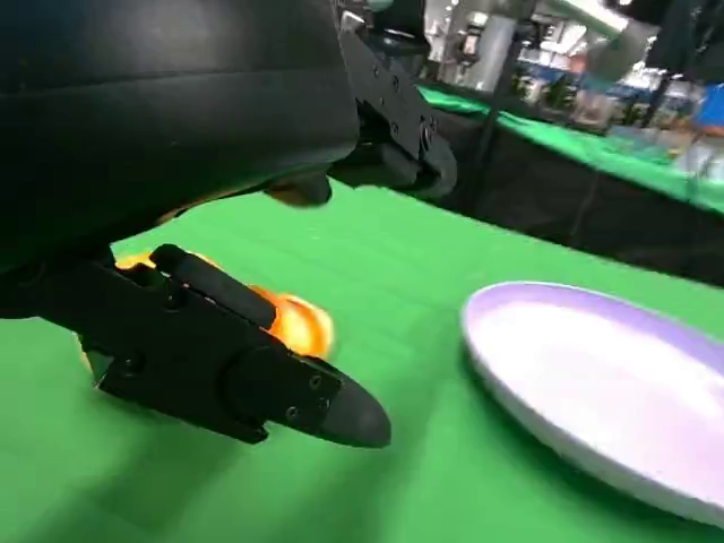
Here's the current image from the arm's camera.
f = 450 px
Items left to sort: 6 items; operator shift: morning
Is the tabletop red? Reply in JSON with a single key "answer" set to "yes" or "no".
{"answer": "no"}
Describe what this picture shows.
A black robotic gripper is over a green surface, with an orange and yellow object behind its fingers and a pale dish with a purple rim to the right.
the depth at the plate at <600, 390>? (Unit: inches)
10.6 inches
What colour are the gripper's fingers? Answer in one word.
Black
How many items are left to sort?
There are 6 items left to sort.
